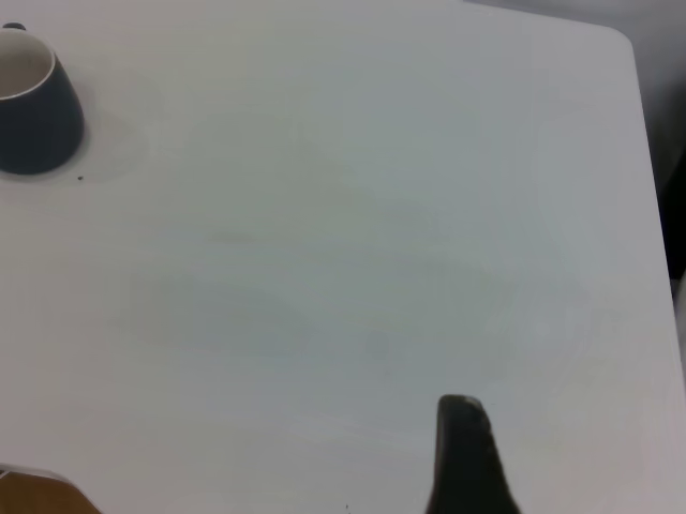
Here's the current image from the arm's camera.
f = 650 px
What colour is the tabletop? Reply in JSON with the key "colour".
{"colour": "white"}
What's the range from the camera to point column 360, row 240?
21.5 inches
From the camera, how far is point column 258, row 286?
20.3 inches
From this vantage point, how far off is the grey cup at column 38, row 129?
19.9 inches
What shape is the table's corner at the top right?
Rounded
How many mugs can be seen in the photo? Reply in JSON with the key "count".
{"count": 1}
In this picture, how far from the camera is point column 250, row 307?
20.0 inches
